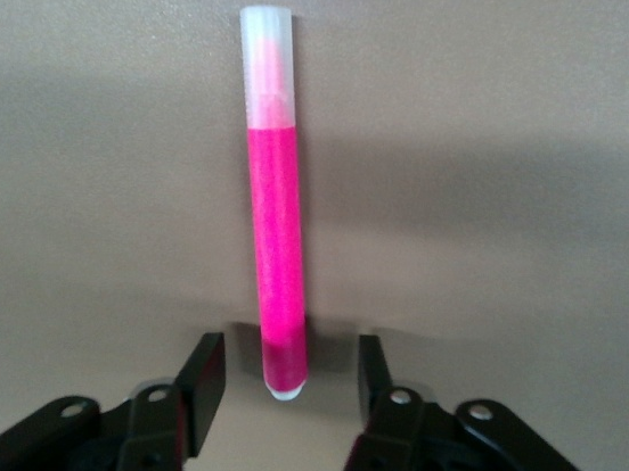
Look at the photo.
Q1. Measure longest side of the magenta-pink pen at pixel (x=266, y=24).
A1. ~0.13m

